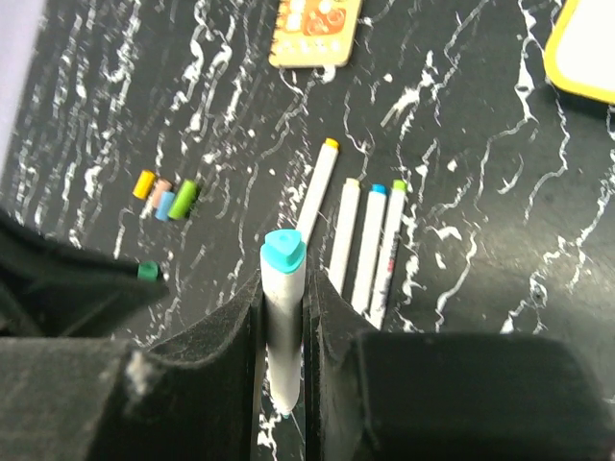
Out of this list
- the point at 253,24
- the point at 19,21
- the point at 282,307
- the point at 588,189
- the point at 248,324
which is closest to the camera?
the point at 248,324

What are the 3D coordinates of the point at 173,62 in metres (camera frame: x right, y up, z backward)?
(-0.155, 0.197, -0.431)

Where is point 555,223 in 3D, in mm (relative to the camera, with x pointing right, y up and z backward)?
(154, 7, -232)

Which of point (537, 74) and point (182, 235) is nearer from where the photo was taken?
point (537, 74)

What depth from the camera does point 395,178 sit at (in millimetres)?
286

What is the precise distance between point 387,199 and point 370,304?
80 millimetres

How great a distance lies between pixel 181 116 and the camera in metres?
0.41

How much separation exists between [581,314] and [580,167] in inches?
3.49

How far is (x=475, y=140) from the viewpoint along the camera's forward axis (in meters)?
0.26

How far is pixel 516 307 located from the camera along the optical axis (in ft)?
0.78

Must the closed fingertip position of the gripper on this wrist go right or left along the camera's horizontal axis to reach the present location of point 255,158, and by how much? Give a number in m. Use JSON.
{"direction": "left", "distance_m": 0.042}

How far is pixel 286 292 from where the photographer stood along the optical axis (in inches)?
4.57

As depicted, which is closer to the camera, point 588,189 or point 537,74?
point 588,189

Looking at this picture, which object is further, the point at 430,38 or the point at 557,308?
the point at 430,38

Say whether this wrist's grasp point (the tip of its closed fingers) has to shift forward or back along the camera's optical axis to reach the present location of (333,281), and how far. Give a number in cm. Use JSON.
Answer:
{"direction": "forward", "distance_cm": 14.3}

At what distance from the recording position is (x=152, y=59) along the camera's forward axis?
0.45 m

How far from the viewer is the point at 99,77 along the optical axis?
50.3 cm

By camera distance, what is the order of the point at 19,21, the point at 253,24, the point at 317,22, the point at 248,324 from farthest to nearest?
the point at 19,21 > the point at 253,24 > the point at 317,22 > the point at 248,324

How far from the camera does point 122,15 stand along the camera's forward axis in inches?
19.41

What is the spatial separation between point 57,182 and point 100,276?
383 millimetres

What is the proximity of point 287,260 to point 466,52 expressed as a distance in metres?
0.24

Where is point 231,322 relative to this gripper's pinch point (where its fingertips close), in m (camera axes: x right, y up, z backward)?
(-0.010, -0.004, 0.060)

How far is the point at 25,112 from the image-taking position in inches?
23.52

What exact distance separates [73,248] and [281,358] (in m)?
0.18

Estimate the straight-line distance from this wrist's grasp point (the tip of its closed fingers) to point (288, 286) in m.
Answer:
0.04

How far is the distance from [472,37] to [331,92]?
114 mm

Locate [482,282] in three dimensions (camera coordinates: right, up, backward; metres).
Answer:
(0.115, -0.032, -0.248)
